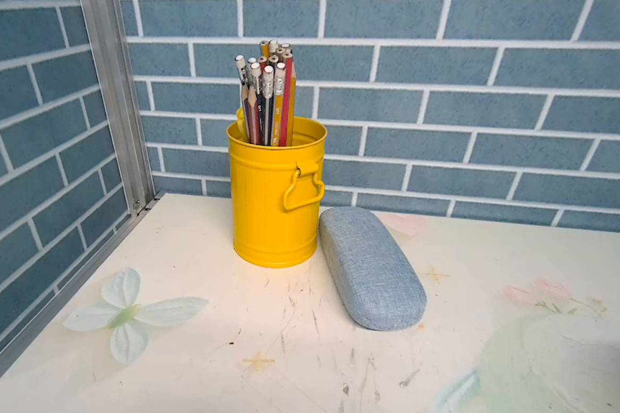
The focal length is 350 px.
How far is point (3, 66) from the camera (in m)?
0.313
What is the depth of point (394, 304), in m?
0.271
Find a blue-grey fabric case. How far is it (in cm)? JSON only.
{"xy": [379, 286], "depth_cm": 28.0}
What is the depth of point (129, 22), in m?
0.409
